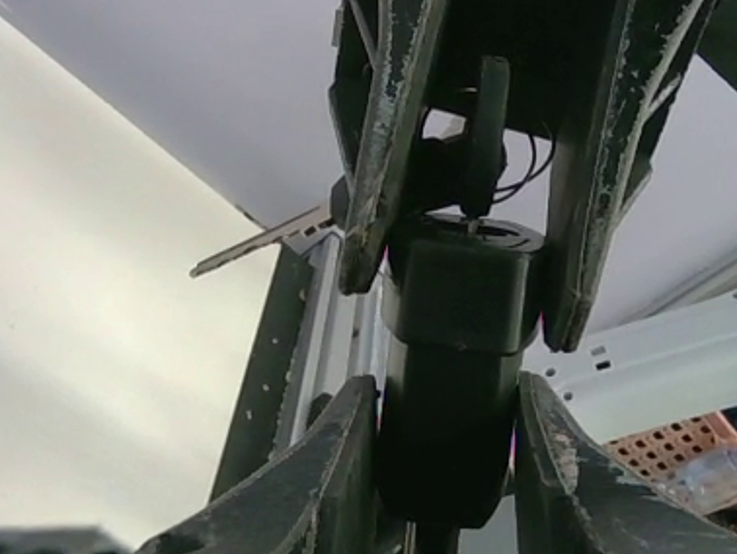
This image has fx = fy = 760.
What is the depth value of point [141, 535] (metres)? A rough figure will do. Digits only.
0.40

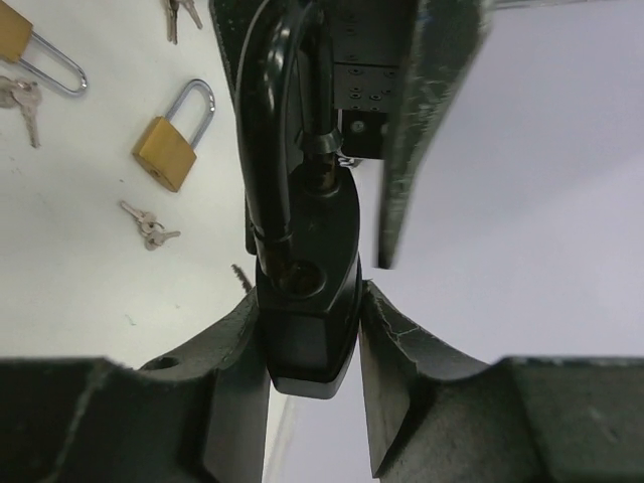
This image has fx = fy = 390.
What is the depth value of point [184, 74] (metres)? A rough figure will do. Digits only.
0.38

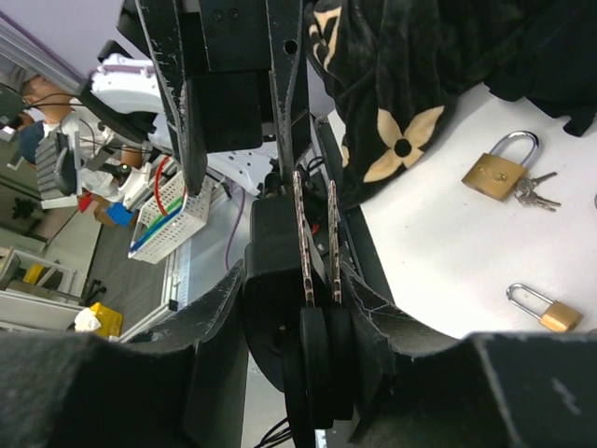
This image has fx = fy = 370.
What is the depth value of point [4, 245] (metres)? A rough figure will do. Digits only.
4.30

